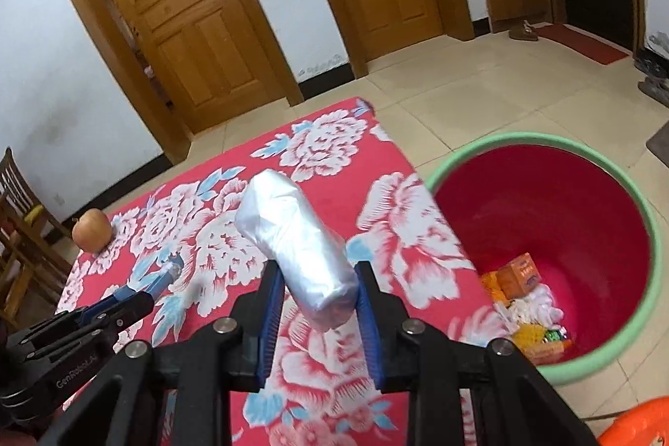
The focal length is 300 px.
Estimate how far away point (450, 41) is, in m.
1.82
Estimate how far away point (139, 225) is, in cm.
39.4
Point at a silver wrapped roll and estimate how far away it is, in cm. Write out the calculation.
Pixel: (292, 231)
Endpoints: (278, 265), (328, 227)
Apparent span = √((328 - 278)² + (265 - 227)²) = 63 px
Actual span ≈ 2.4 cm
Distance from the camera = focal length · actual span / apparent span = 300 · 2.4 / 63 = 11.4 cm
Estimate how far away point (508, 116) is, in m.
1.08
